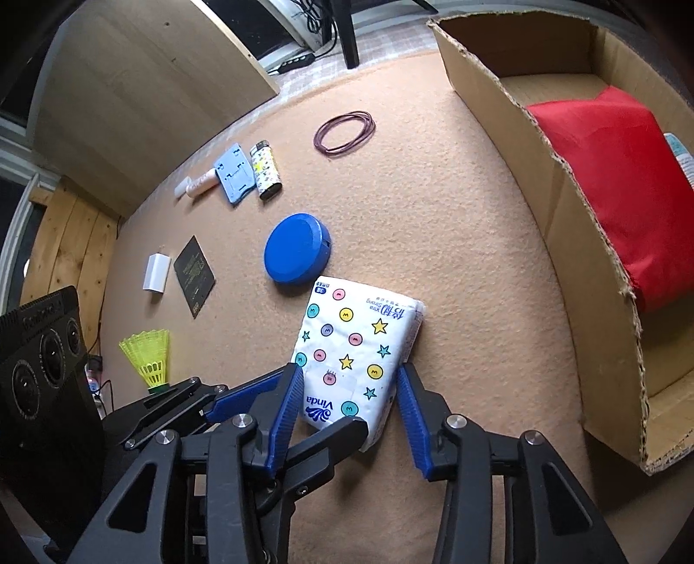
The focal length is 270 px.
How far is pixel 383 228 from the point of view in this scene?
0.516ft

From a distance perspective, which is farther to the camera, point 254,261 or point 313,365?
point 254,261

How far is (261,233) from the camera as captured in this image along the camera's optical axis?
0.680ft

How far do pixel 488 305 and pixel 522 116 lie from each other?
0.298 feet

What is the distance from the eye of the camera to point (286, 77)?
0.916 ft

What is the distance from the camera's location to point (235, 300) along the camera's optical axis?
0.677ft

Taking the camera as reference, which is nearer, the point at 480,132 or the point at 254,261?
the point at 480,132

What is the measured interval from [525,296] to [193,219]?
336 millimetres

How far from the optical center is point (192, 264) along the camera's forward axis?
0.829 feet

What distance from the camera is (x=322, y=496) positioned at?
0.138 metres

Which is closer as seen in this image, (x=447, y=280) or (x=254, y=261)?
(x=447, y=280)

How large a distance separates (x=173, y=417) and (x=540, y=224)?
8.37 inches

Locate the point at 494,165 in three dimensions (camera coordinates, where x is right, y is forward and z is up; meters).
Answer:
(0.089, 0.131, 0.083)

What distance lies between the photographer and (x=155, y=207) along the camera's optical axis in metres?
0.382

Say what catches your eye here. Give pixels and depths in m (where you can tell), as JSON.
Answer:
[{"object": "open cardboard box", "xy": [560, 187], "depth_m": 0.066}, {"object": "black card", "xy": [194, 276], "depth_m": 0.246}, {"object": "blue plate", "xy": [234, 178], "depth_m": 0.234}, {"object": "red pouch", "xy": [620, 191]}, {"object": "white block", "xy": [156, 272], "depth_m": 0.268}, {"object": "blue round tin", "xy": [297, 254], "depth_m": 0.166}]

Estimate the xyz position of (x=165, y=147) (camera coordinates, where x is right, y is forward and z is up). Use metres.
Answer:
(-0.322, 0.331, 0.271)

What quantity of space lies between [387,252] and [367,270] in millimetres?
16

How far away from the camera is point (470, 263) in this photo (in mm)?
130
